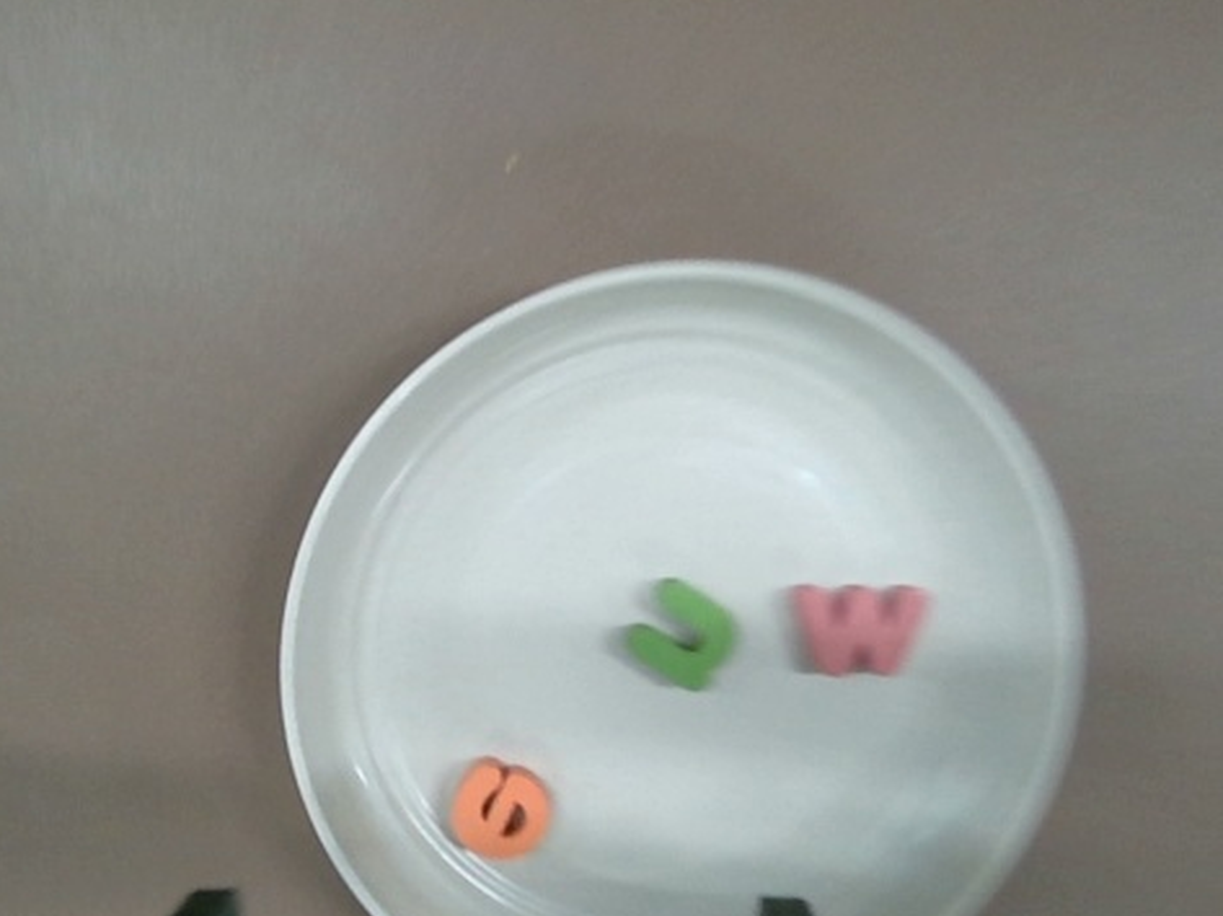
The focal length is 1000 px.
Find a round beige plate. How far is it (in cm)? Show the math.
Position in the image: (957, 459)
Edge pixels: (298, 786), (1065, 520)
Apparent size = sqrt((1065 - 298)^2 + (786 - 520)^2) = 812 px
Real size ≈ 20.2 cm
Depth = focal length * real size / apparent size = 1000 * 20.2 / 812 = 24.9 cm
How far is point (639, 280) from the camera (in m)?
0.234
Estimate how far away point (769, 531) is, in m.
0.264
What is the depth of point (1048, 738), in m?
0.260
